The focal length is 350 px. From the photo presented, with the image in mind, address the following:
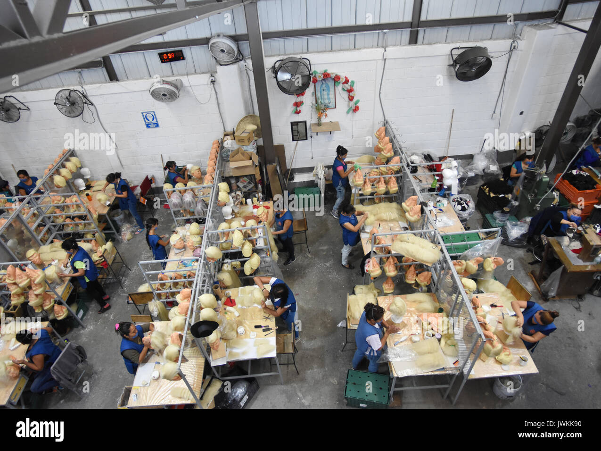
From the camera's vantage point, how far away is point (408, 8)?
7.70m

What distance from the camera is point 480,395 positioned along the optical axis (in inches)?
219

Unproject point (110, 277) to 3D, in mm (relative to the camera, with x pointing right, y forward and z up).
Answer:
(-4300, 7890, -1168)

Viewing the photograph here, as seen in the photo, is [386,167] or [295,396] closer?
[295,396]

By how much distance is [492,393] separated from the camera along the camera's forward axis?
5.57 meters

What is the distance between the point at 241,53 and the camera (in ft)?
26.1

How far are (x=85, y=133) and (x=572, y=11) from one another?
39.0 ft

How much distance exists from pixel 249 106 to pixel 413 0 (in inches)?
171

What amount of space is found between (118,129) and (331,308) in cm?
687

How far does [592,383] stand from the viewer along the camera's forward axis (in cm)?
560

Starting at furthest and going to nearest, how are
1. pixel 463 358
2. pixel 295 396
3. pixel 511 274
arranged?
pixel 511 274, pixel 295 396, pixel 463 358

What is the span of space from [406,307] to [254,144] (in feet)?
17.7

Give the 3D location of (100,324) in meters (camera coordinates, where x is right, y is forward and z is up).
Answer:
(-4.02, 7.01, -1.99)

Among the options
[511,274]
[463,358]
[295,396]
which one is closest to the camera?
[463,358]

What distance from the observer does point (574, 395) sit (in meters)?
5.48

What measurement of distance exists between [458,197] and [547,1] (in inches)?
189

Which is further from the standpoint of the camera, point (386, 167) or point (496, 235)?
point (386, 167)

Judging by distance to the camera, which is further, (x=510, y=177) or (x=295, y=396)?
(x=510, y=177)

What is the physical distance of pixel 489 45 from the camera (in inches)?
319

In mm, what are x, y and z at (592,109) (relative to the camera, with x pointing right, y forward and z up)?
(7809, 9388, 3097)

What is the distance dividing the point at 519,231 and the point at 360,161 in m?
3.97

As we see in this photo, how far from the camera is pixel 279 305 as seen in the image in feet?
18.0

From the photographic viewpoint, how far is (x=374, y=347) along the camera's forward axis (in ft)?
15.7
